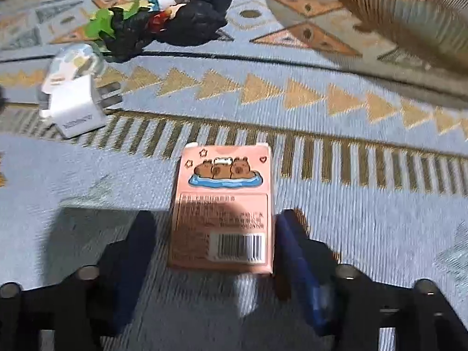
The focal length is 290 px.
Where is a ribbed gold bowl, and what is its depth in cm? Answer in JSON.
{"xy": [417, 1], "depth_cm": 11.0}
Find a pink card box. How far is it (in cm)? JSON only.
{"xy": [223, 209], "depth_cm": 11.1}
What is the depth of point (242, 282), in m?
0.11
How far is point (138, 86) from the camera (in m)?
0.19
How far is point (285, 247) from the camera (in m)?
0.10
